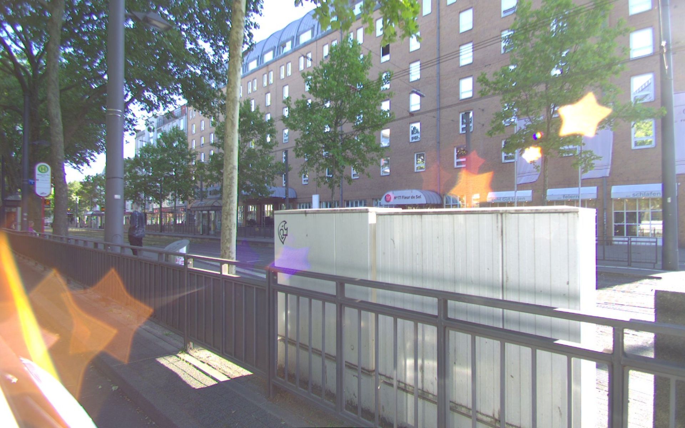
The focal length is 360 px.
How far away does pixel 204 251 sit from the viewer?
19.7m

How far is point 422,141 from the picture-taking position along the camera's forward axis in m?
32.1

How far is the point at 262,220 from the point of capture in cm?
4946

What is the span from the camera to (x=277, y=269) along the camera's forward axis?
11929 millimetres

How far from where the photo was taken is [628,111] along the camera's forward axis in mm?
11050

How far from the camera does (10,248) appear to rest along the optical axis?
1543 centimetres

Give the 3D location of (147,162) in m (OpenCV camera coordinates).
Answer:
(-24.02, -6.23, 45.13)

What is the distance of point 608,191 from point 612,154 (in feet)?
16.1

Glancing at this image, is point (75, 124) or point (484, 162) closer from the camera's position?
point (75, 124)

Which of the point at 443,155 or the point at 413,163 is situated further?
the point at 413,163

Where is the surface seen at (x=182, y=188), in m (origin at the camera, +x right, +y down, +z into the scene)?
(-15.86, -2.43, 36.37)

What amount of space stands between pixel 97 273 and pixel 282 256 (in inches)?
415

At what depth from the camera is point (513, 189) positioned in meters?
26.7

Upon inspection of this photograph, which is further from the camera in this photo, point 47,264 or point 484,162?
point 484,162

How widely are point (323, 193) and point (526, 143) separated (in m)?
27.9

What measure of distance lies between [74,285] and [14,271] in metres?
3.80

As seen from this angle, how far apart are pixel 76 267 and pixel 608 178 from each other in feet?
91.1

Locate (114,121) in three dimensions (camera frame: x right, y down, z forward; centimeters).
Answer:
(-377, -150, 603)

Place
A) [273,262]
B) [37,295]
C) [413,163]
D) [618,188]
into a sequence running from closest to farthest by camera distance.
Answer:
[37,295] → [273,262] → [618,188] → [413,163]

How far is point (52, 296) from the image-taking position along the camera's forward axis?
6454 mm

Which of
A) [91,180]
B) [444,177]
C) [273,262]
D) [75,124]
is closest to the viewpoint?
[273,262]

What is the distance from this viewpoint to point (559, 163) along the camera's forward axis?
2459 centimetres

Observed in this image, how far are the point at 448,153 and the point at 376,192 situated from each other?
8161mm
